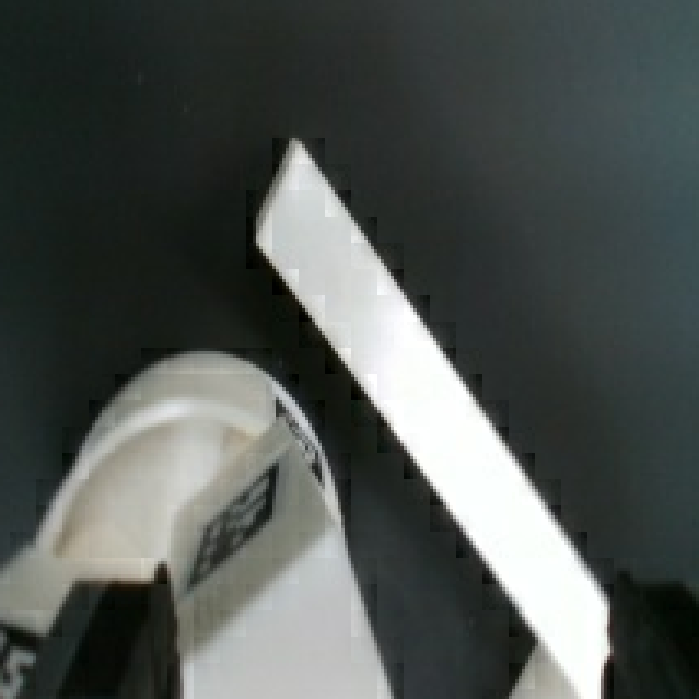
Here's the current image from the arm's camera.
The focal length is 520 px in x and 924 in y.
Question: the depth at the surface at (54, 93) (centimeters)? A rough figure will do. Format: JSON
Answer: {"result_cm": 16}

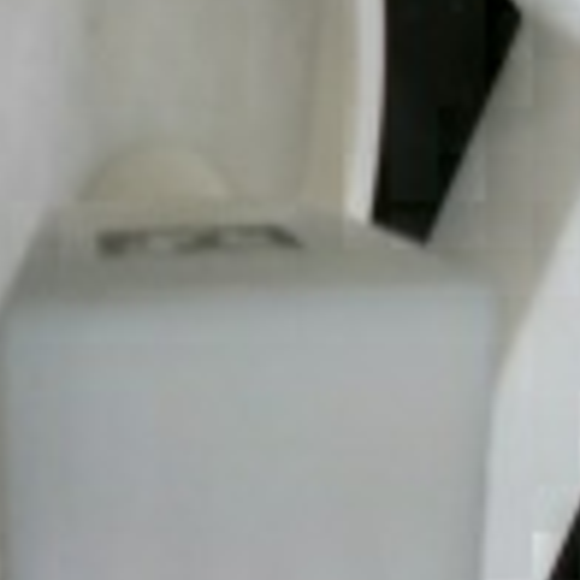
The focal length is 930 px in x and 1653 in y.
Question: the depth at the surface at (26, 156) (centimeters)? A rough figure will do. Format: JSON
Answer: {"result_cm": 14}

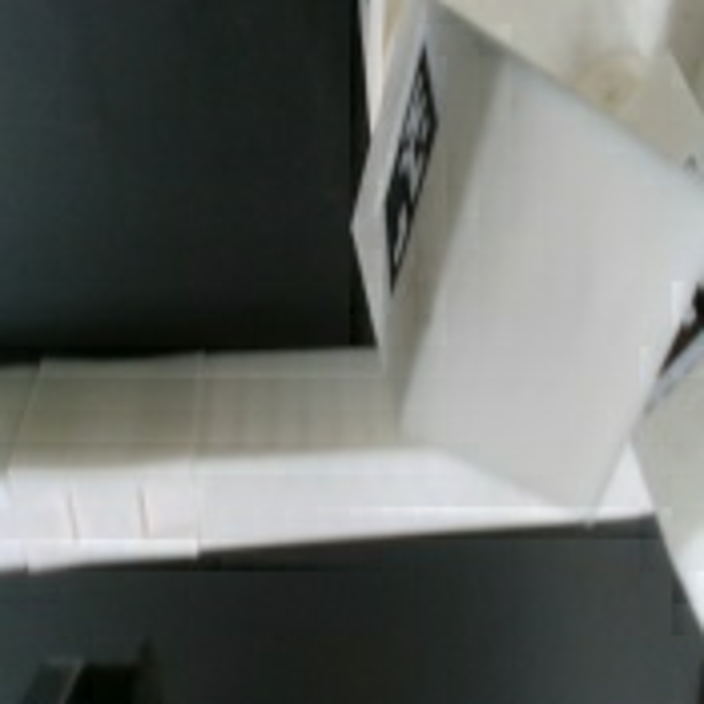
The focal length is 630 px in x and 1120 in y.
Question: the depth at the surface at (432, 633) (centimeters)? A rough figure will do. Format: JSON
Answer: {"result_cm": 27}

